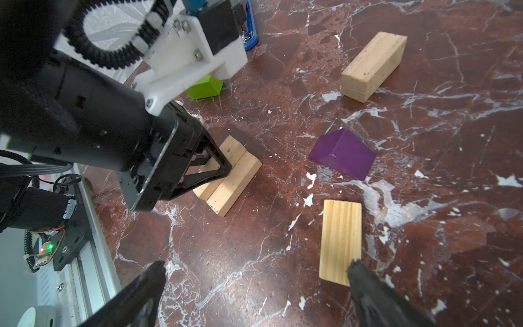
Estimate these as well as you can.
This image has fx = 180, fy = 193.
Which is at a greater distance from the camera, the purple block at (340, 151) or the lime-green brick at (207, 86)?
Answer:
lime-green brick
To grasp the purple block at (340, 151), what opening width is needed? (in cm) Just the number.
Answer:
3.5
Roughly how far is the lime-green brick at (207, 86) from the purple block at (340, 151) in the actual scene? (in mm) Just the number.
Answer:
232
